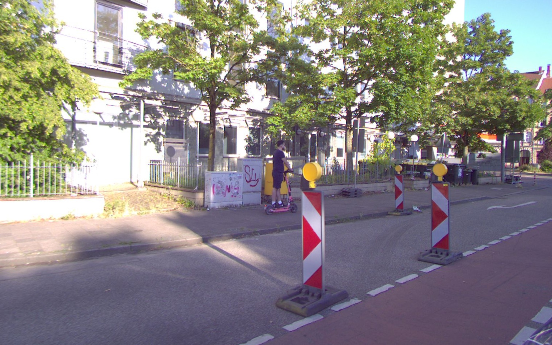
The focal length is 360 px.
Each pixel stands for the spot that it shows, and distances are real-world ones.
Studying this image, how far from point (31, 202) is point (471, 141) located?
87.7 ft

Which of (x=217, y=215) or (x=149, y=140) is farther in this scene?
(x=149, y=140)

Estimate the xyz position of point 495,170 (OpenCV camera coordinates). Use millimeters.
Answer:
(15536, -141, 26712)

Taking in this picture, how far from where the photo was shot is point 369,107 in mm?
15781

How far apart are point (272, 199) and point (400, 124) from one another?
2365 cm

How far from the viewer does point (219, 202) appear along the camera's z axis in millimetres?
10103

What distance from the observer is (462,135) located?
2772 cm

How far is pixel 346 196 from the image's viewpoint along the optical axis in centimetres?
1400

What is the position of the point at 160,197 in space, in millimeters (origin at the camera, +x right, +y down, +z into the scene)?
(-3575, 738, 10918)

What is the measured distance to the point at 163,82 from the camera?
14.8 metres

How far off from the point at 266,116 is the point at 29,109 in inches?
400

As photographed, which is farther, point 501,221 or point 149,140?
point 149,140

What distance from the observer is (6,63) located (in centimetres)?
821

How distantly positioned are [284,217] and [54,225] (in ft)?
17.0

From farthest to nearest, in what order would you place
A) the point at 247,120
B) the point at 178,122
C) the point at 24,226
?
the point at 247,120 > the point at 178,122 > the point at 24,226

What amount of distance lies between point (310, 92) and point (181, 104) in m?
7.45

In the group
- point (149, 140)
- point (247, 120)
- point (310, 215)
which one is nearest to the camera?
point (310, 215)

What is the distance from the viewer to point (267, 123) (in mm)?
19334

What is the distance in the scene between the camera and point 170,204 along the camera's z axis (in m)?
9.97

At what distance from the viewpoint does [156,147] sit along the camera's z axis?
1465 centimetres

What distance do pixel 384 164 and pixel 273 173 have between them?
1239cm

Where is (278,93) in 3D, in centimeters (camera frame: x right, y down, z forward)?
(11, -427, 2014)

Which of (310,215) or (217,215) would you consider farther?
(310,215)
